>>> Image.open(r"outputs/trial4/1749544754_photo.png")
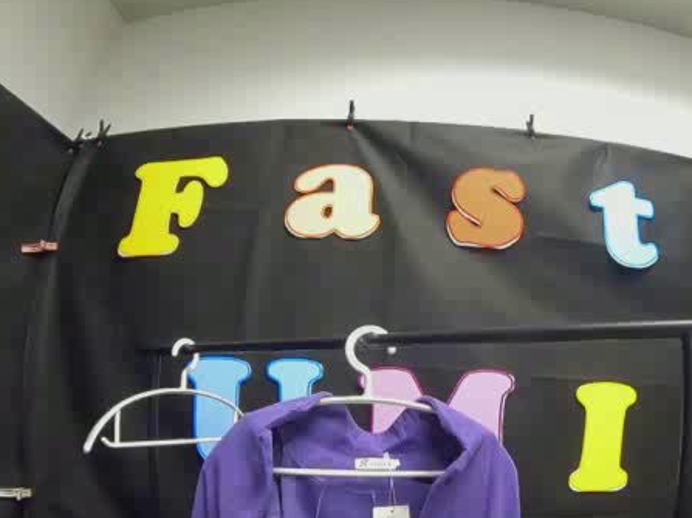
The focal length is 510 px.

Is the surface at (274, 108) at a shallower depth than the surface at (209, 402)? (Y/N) N.
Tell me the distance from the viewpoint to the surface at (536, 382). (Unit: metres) 1.053
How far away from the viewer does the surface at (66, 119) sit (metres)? 1.671
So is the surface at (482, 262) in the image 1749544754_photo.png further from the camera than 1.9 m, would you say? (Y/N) N.
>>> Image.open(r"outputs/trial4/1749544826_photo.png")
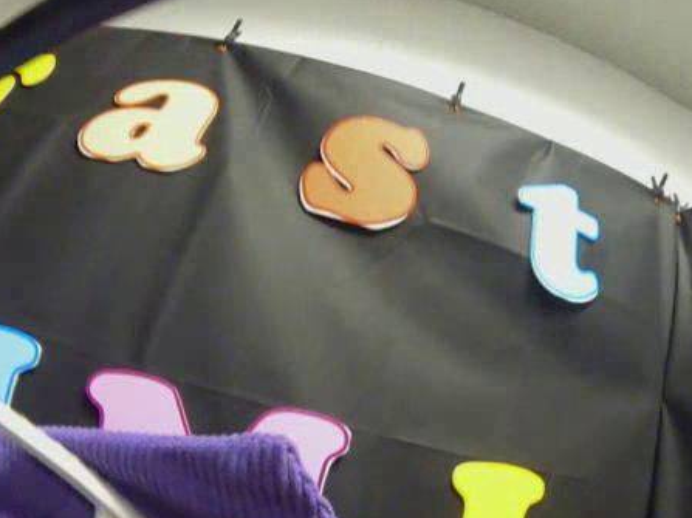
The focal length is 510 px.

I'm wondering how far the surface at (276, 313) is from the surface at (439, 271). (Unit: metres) 0.269
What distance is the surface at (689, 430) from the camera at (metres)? 0.711
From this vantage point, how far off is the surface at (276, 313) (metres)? 0.687
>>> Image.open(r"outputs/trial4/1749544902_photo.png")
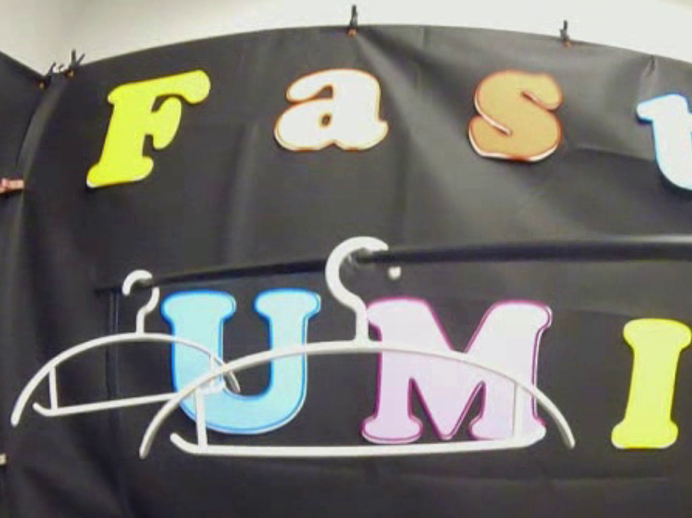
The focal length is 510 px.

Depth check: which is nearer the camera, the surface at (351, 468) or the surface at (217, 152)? surface at (351, 468)
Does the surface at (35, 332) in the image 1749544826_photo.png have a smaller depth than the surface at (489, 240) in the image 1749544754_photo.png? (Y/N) Y.
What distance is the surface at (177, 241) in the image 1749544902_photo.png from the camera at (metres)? 0.981
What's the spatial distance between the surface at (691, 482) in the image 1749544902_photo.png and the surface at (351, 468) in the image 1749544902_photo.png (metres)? 0.762
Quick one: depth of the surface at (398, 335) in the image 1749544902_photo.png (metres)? 0.917
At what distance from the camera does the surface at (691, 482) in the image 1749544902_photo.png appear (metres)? 0.787
